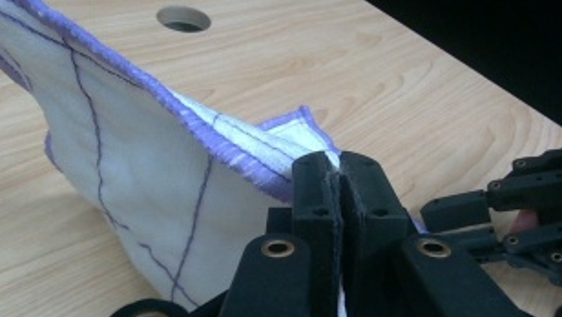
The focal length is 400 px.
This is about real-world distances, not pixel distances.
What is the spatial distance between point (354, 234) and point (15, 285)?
0.176m

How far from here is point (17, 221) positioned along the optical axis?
205mm

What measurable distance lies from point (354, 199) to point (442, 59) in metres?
0.416

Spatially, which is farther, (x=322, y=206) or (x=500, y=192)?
(x=500, y=192)

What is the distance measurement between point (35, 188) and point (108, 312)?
0.284 ft

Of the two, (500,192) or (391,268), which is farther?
(500,192)

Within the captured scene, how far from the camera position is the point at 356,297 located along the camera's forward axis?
79 mm

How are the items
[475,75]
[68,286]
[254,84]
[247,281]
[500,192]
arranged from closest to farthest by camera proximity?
1. [247,281]
2. [68,286]
3. [500,192]
4. [254,84]
5. [475,75]

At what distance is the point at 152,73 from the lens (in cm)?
31.4

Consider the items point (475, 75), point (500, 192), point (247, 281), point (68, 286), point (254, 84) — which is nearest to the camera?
point (247, 281)

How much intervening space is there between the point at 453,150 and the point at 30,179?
30.4 cm

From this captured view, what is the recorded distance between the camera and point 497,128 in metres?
0.369

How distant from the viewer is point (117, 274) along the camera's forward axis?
19.6 cm

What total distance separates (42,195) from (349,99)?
0.241 metres

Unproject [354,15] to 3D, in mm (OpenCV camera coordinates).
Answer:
(89, -171, 476)

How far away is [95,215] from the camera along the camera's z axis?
0.216 metres

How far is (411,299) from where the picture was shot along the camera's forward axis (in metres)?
0.064

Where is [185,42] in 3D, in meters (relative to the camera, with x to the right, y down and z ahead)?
(-0.084, -0.101, 0.355)

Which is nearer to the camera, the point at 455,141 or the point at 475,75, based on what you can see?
the point at 455,141

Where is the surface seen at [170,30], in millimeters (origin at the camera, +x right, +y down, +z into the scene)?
(-99, -115, 363)

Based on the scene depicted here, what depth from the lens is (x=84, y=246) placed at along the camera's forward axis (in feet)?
0.665

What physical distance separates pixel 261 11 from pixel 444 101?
0.690 feet

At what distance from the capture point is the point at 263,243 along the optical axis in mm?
73
